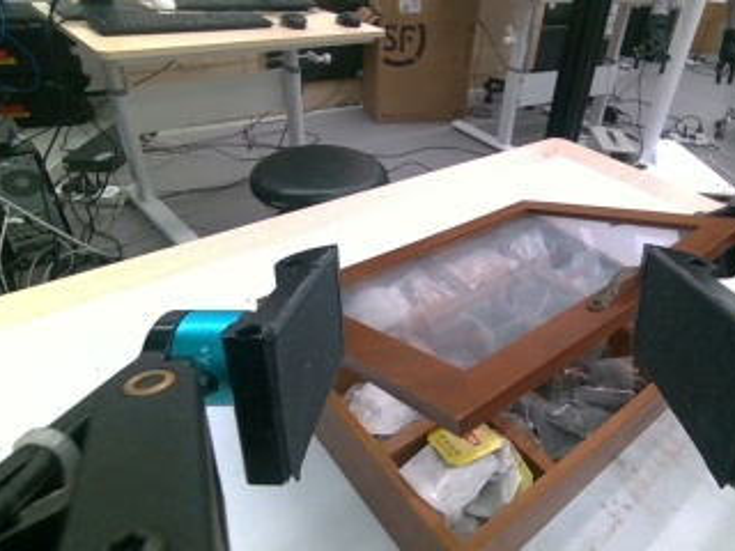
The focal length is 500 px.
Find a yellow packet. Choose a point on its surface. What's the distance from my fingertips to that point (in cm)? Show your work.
Where the fingertips would meet: pixel (491, 302), depth ≈ 11.2 cm
Yellow packet: pixel (460, 451), depth ≈ 24.6 cm
Forward = object depth - fingertip depth = 24.6 - 11.2 = 13.4 cm
Right of the fingertips ≈ -0.2 cm
Down from the fingertips ≈ 8.1 cm
Total distance = √(forward² + right² + down²) = √(13.4² + (-0.2)² + 8.1²) = 15.7 cm
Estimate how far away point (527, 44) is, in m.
2.320
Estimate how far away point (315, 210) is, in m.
0.549
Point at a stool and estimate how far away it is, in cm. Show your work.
Location: (308, 175)
Edge pixels: (251, 190), (373, 156)
Span in pixels = √((373 - 251)² + (190 - 156)²) = 127 px
Actual span ≈ 30.1 cm
Depth = focal length · actual span / span in pixels = 500 · 30.1 / 127 = 118.5 cm
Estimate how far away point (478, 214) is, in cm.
57.1
